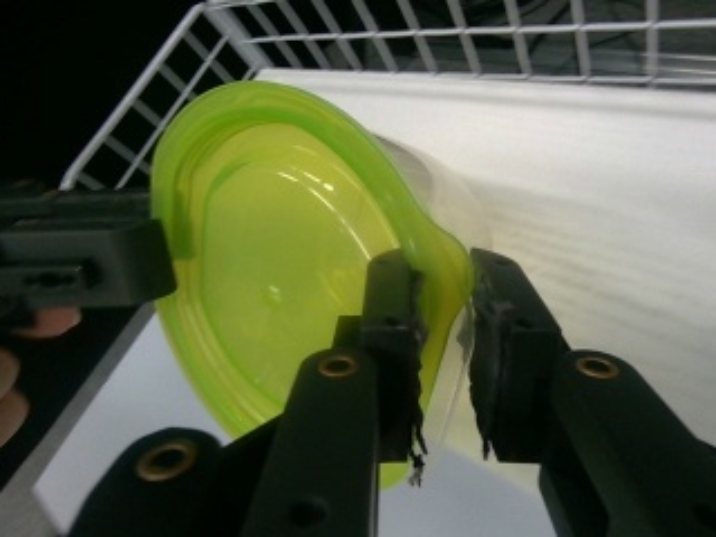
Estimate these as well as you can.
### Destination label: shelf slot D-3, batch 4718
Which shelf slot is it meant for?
It is meant for shelf slot D-3.

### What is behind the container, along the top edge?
A white wire rack

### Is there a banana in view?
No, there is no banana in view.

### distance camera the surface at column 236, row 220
Around 148 millimetres.

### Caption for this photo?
Gripper at a green-lidded container

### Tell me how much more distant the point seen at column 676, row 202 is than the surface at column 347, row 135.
Around 54 millimetres.

